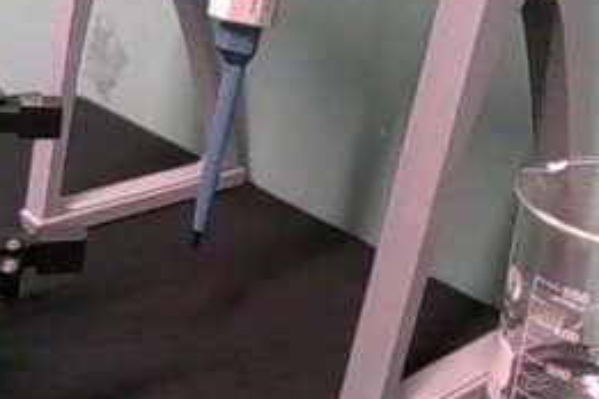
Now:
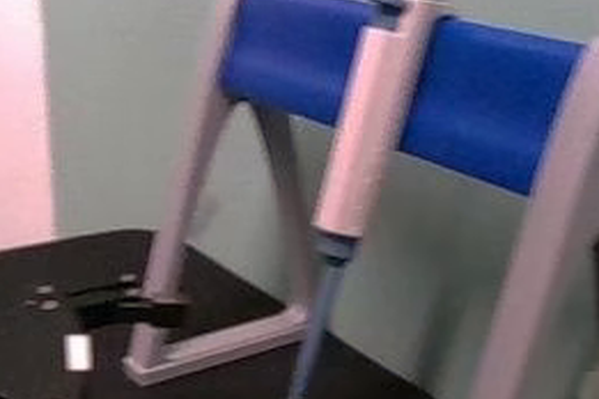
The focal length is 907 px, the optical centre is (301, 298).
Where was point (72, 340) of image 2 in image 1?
out of view
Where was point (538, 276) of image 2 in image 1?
[462, 42]
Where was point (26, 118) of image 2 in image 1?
out of view
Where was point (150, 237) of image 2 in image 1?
hidden
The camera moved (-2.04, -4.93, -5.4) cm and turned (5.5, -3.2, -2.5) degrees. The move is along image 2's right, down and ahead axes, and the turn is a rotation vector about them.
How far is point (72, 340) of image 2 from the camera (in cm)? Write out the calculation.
Same point in image 1: out of view, so can't triangulate
Depth by eye ≈ 40.3 cm
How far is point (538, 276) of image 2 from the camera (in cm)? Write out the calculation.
Same point in image 1: (462, 42)
Lens distortion: small
Corrected for the turn = (462, 42) rotated by (-5.5, 3.2, 2.5) degrees = (520, 140)
Disparity in y = 140 - 276 = -136 px
Pixels from centre = 140 - 298 = -158 px
Depth = (focal length × move down - pixels from centre × move ahead) / disparity = (907 × (-4.93) - (-158) × (-5.4)) / (-136) = (-4471.51 - 853.2) / (-136) = -5324.71 / (-136) = 39.2 cm
